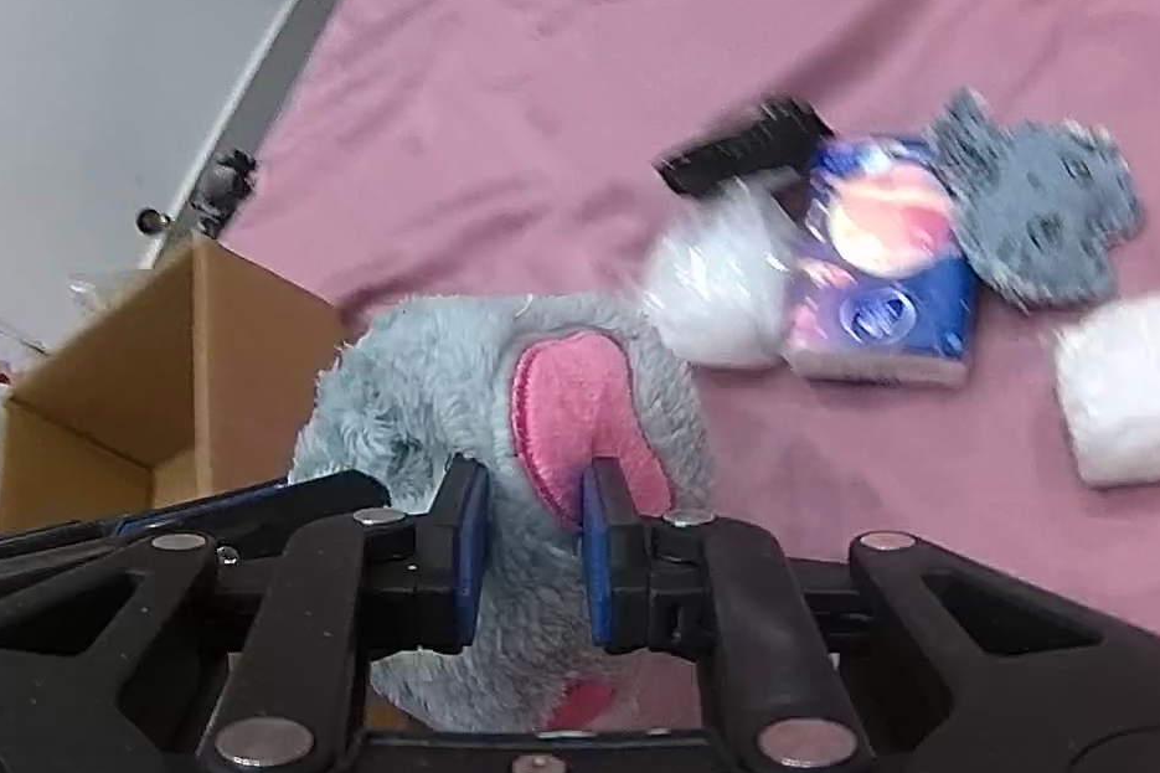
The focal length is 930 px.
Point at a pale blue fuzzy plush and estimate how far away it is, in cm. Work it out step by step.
Pixel: (419, 396)
Edges: (439, 297), (589, 677)
Apparent span = sqrt((589 - 439)^2 + (677 - 297)^2) = 409 px
Actual span: about 7.5 cm
Distance from the camera = focal length * actual span / apparent span = 930 * 7.5 / 409 = 17.1 cm
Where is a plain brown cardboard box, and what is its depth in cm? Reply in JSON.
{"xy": [129, 412], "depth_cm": 42.1}
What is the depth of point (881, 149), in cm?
27.4
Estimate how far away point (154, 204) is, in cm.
146.5
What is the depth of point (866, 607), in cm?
8.1
